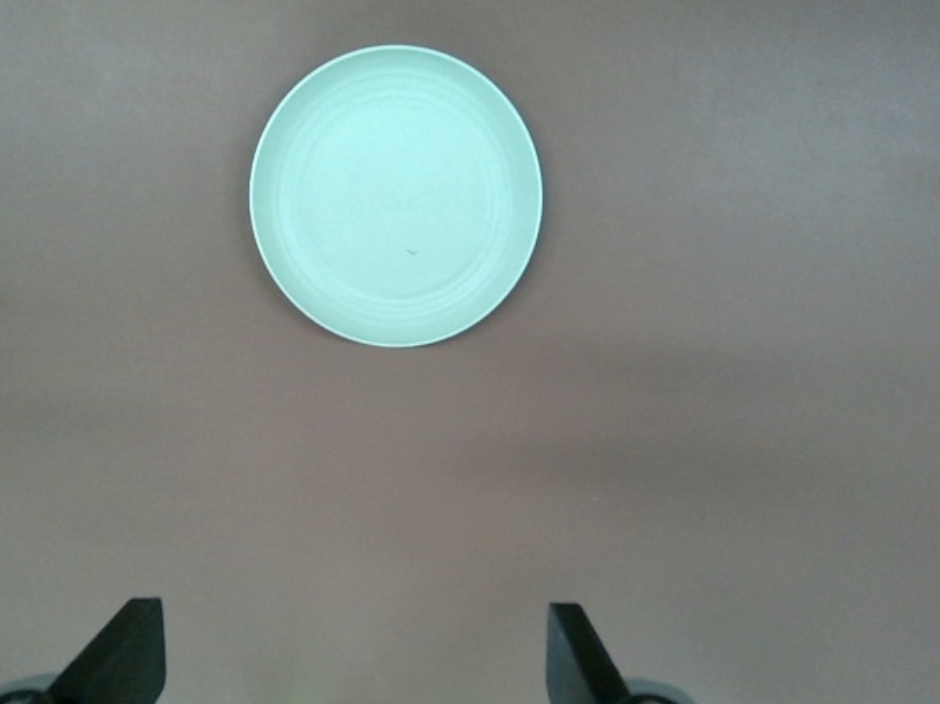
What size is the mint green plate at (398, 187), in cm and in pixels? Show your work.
Physical size ~ 22.7 cm
Opposite edges: (395, 46), (395, 346)
Apparent size = 346 - 46 = 300 px
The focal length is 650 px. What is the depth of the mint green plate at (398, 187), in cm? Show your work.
Distance from the camera = focal length * physical size / apparent size = 650 * 22.7 / 300 = 49.2 cm
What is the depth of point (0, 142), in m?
0.514
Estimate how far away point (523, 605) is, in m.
0.628
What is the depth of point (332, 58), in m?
0.497
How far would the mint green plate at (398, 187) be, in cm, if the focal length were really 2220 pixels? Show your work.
Distance from the camera = focal length * physical size / apparent size = 2220 * 22.7 / 300 = 168.0 cm
